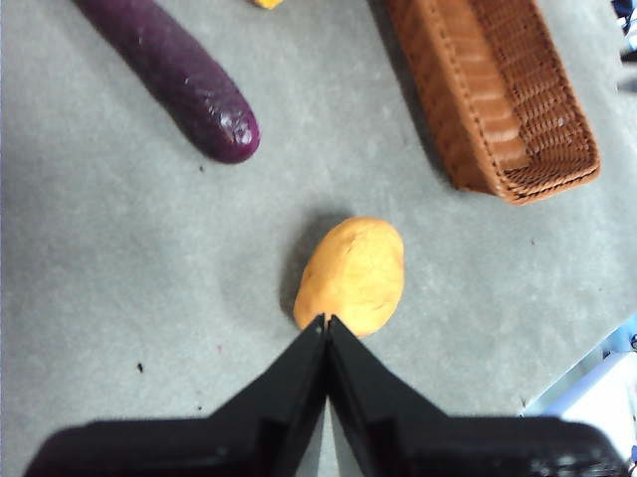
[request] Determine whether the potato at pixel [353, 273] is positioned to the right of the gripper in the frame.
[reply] Yes
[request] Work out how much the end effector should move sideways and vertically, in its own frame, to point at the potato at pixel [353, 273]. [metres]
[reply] 0.016 metres to the right; 0.038 metres down
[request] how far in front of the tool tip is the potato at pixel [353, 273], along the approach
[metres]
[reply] 0.122 metres
